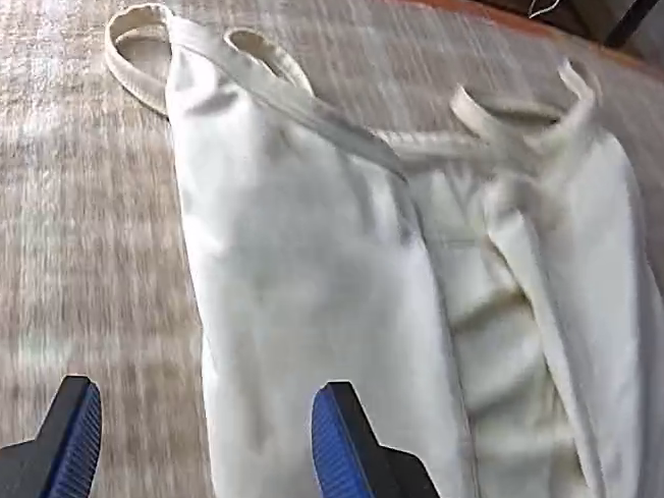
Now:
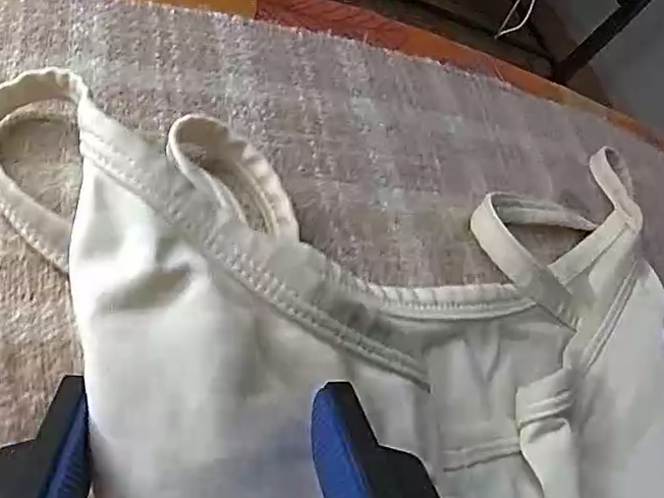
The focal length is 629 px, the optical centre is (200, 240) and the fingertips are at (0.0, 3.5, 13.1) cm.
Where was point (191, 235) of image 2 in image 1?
[237, 78]
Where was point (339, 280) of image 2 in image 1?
[339, 114]
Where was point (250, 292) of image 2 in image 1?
[273, 107]
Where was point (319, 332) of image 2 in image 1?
[323, 133]
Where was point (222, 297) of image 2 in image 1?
[257, 110]
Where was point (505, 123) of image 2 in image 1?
[490, 48]
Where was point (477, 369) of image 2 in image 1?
[454, 189]
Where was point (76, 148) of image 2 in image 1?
[167, 50]
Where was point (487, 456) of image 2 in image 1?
[463, 243]
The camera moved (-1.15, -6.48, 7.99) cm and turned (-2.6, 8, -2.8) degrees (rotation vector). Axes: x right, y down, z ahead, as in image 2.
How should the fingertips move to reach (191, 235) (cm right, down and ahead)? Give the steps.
Same point in image 1: (237, 78)
Lens distortion: small
Without the rotation = (237, 78) rotated by (2.6, -8, 2.8) degrees = (158, 47)
Shift in y = 47 - 235 = -188 px
Pixels from centre = 47 - 240 = -193 px
Depth = (focal length · move down - pixels from centre · move ahead) / shift = (629 · (-6.48) - (-193) · 7.99) / (-188) = (-4075.92 - (-1542.07)) / (-188) = -2533.85 / (-188) = 13.5 cm
Right of the camera = (x - centre x) · depth / focal length = (191 - 200) · 13.5 / 629 = -0.2 cm
Down from the camera = (y - centre y) · depth / focal length = (235 - 240) · 13.5 / 629 = -0.1 cm
Offset = (right, down, depth) - fingertips = (-0.2, -0.1, 13.5) - (0.0, 3.5, 13.1) = (-0.2, -3.6, 0.4) cm
Would closing now pinch that exact spot? no
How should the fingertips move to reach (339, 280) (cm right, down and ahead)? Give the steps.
Same point in image 1: (339, 114)
Lens distortion: small
Without the rotation = (339, 114) rotated by (2.6, -8, 2.8) degrees = (257, 92)
Shift in y = 92 - 280 = -188 px
Pixels from centre = 92 - 240 = -148 px
Depth = (focal length · move down - pixels from centre · move ahead) / shift = (629 · (-6.48) - (-148) · 7.99) / (-188) = (-4075.92 - (-1182.52)) / (-188) = -2893.4 / (-188) = 15.4 cm
Right of the camera = (x - centre x) · depth / focal length = (339 - 200) · 15.4 / 629 = 3.4 cm
Down from the camera = (y - centre y) · depth / focal length = (280 - 240) · 15.4 / 629 = 1.0 cm
Offset = (right, down, depth) - fingertips = (3.4, 1.0, 15.4) - (0.0, 3.5, 13.1) = (3.4, -2.5, 2.3) cm
Would closing now pinch that exact spot? no
